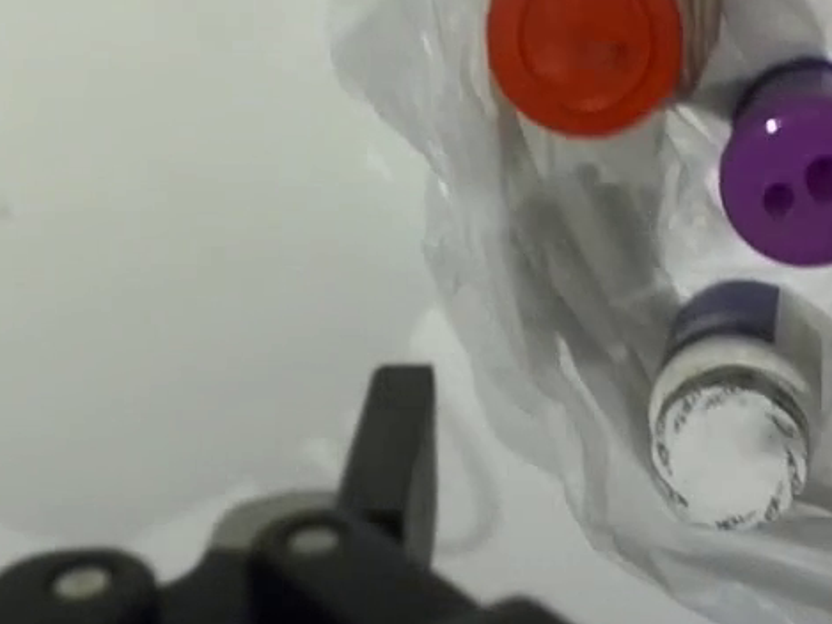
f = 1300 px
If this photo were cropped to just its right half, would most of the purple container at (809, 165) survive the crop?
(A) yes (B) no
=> A
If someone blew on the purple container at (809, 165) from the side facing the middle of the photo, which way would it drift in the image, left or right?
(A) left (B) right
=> B
